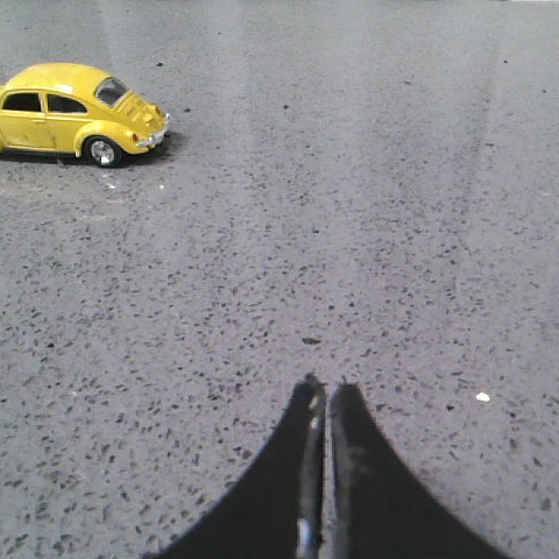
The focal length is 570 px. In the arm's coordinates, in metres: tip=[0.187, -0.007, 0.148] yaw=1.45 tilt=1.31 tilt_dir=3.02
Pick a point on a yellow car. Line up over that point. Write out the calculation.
Yellow car: at (59, 107)
Where the gripper would land: (333, 527)
Error right in the picture ~ -0.127 m
Error up in the picture ~ 0.198 m
Picture right, in the arm's axes = (cos(yaw), sin(yaw)) = (cos(1.45), sin(1.45)) = (0.121, 0.993)
Picture up, in the arm's axes = (-sin(yaw), cos(yaw)) = (-0.993, 0.121)
Move = error right * picture right + error up * picture up = -0.127 * (0.121, 0.993) + 0.198 * (-0.993, 0.121) = (-0.212, -0.102) m
Target = tip + move = (0.187, -0.007) + (-0.212, -0.102) = (-0.025, -0.109) m
Length of the move = sqrt((-0.212)**2 + (-0.102)**2) = 0.235 m
Already lined up (within 0.02 m)? 0.235 >= 0.02, so no
